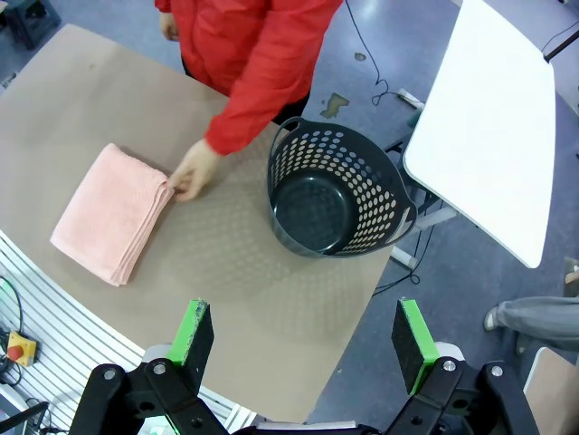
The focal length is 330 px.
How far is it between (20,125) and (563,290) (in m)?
3.22

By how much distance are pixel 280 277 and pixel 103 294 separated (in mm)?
392

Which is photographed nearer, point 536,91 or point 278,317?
point 278,317

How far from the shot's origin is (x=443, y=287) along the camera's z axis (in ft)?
5.61

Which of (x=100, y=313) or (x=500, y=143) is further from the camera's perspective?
(x=500, y=143)

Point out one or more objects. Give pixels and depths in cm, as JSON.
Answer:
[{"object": "basket", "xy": [336, 192], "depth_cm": 75.9}, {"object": "towel", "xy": [113, 213], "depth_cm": 60.8}]

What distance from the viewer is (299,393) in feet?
2.14

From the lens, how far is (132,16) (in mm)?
1767

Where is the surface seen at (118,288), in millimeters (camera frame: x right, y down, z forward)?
(-370, 139, 629)

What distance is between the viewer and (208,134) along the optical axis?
0.61 meters

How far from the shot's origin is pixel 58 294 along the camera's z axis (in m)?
0.72

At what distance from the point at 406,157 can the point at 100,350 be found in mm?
965

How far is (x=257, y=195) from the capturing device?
72.8 cm

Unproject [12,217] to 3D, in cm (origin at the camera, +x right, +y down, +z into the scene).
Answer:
(-69.4, -1.7, 60.6)

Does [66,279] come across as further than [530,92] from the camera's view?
No

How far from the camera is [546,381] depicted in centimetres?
87.6

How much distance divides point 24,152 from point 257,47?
2.165 feet

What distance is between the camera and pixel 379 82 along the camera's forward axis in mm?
1978
